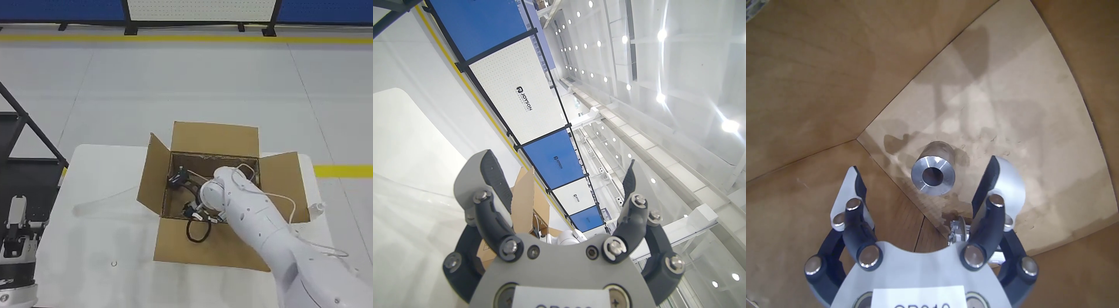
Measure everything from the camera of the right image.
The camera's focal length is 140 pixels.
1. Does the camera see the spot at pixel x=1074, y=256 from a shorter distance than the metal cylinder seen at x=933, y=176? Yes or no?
No.
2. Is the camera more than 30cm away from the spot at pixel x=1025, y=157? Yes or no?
No.
